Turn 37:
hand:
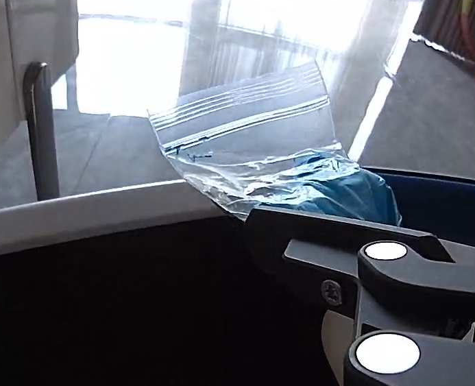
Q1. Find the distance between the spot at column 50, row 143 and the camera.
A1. 45.4 centimeters

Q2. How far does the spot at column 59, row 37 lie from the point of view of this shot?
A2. 43.9 centimeters

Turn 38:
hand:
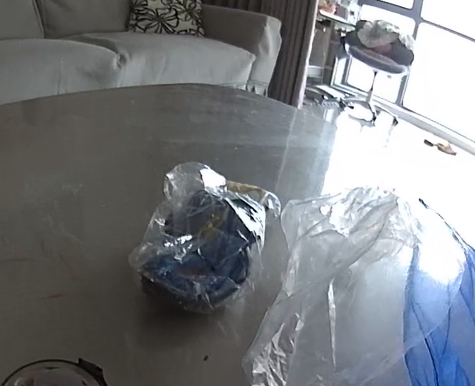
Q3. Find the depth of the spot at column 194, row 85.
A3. 82.4 centimeters

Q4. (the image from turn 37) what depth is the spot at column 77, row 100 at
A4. 76.3 centimeters

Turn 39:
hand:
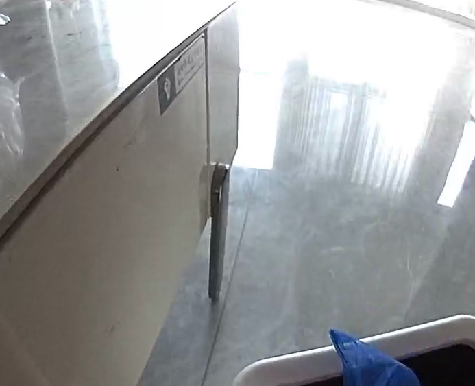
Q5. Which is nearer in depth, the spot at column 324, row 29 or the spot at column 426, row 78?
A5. The spot at column 426, row 78

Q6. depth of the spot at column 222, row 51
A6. 42.4 centimeters

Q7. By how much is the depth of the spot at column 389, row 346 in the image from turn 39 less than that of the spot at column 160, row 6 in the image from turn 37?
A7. 110.0 centimeters

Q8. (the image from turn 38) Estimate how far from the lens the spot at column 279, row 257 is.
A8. 30.7 centimeters

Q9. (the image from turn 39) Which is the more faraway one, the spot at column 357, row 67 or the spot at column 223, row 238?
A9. The spot at column 357, row 67

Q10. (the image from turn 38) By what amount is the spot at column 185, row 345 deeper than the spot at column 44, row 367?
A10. 5.3 centimeters

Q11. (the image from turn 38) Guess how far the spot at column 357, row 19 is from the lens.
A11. 340.8 centimeters

